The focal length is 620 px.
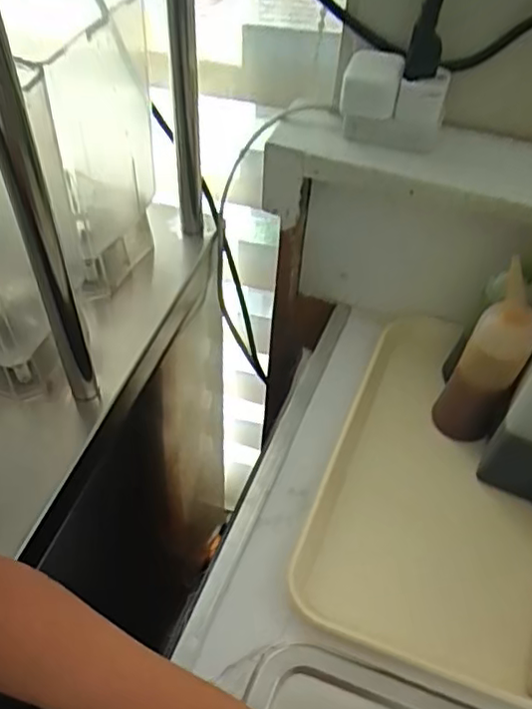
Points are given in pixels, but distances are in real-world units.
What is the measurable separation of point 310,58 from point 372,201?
0.239 metres

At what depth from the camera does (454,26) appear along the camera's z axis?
54.0 centimetres

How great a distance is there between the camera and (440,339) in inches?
25.13

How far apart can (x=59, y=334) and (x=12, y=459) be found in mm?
147

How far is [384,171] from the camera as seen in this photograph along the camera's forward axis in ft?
1.836

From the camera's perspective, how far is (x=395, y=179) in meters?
0.561

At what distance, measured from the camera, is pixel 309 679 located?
0.427 meters

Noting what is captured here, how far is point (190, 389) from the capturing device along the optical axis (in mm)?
1025

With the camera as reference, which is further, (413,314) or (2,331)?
(413,314)

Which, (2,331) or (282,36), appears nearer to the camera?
(2,331)

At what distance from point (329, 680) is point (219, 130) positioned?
2.109ft

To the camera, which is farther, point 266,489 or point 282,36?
point 282,36

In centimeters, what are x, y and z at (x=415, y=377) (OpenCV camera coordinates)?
(14.3, 3.2, 62.9)

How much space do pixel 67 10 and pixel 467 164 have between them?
1.226 feet

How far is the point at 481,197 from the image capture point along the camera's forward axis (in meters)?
0.546

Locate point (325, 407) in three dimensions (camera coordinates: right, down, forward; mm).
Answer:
(56, 59, 612)

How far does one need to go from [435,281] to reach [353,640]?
34.3cm

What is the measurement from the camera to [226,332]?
1.006 metres

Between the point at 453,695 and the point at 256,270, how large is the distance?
60.9cm

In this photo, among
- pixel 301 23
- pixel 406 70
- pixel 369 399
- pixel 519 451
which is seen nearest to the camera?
pixel 519 451

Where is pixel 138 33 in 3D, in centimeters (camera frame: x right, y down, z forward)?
(-11.0, -25.3, 60.1)

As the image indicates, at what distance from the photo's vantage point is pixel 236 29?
0.739m

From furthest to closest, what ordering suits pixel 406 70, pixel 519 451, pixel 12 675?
pixel 406 70
pixel 519 451
pixel 12 675
